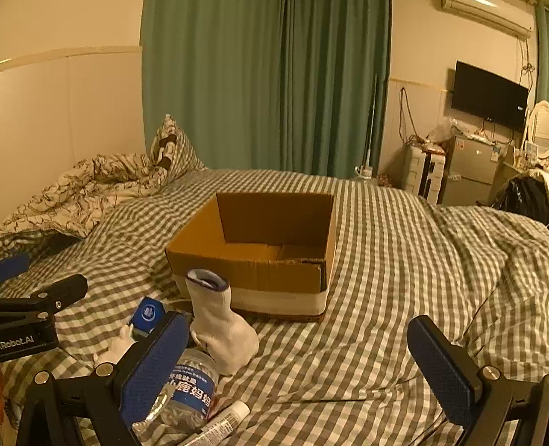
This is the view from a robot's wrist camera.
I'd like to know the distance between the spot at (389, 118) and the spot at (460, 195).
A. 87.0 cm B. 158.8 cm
A
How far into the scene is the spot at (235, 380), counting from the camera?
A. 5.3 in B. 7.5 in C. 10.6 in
C
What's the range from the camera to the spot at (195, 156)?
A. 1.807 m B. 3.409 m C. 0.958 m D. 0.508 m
C
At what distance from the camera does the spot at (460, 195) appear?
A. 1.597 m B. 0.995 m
A
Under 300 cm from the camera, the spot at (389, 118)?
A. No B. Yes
B
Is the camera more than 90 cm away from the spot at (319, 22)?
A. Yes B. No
A
